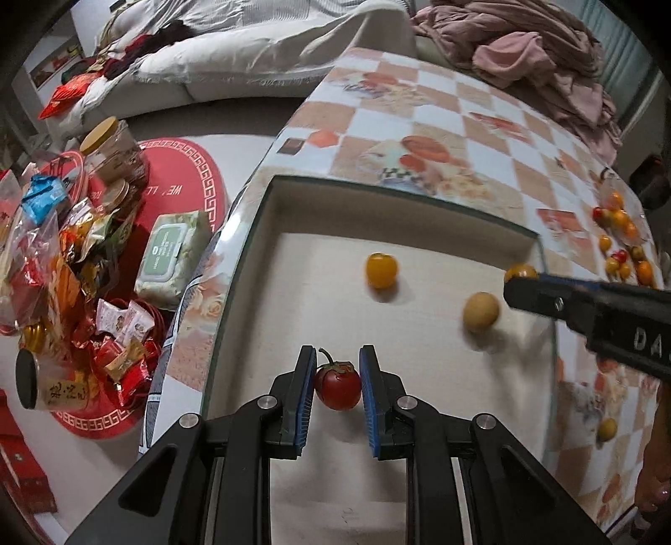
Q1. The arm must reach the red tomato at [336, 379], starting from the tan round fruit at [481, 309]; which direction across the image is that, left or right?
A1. Left.

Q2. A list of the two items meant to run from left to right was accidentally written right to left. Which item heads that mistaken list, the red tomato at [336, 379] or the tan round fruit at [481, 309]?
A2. The tan round fruit.

